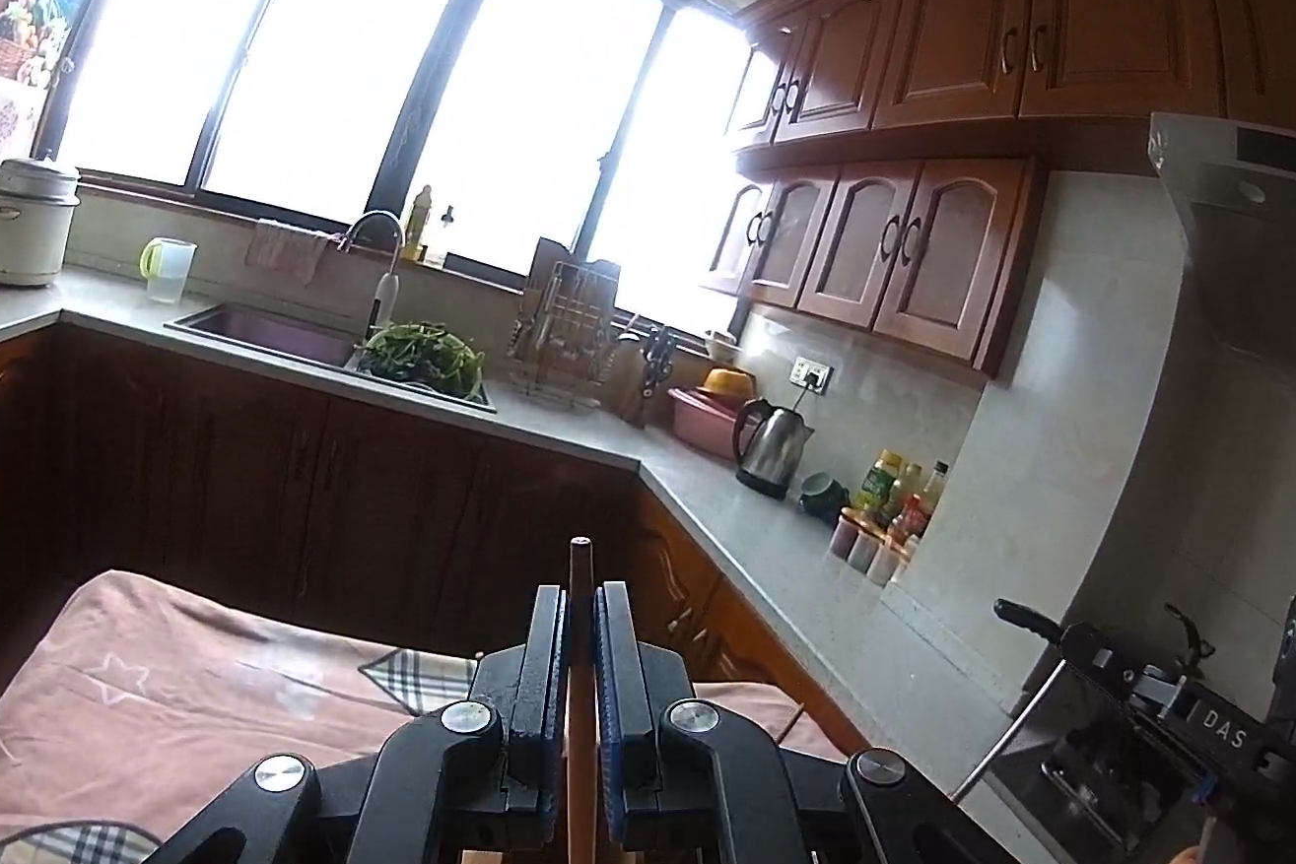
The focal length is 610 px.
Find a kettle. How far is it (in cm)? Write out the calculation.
Location: (776, 445)
Opposite edges: (733, 432), (799, 460)
Apparent size = √((799 − 733)² + (460 − 432)²) = 72 px
Real size ≈ 19.0 cm
Distance = focal length × real size / apparent size = 610 × 19.0 / 72 = 161.0 cm
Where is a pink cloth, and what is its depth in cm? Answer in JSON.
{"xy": [151, 695], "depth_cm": 36.6}
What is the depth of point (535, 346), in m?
1.64
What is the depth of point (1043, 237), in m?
0.80
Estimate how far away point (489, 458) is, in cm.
132.7
